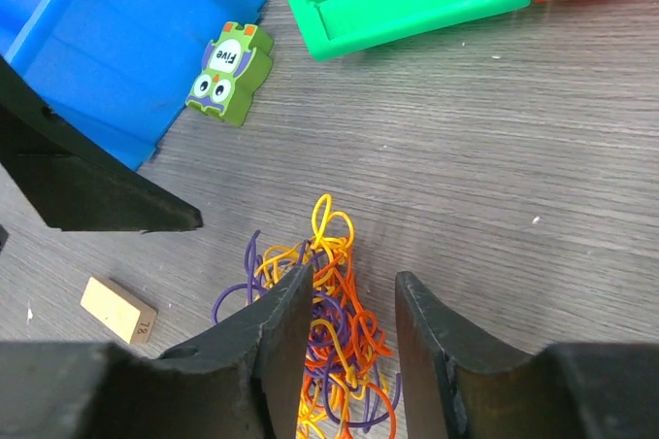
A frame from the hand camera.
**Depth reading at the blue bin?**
Looks like 27.5 cm.

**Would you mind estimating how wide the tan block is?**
That'd be about 2.9 cm.

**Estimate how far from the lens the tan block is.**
Estimated at 29.9 cm.

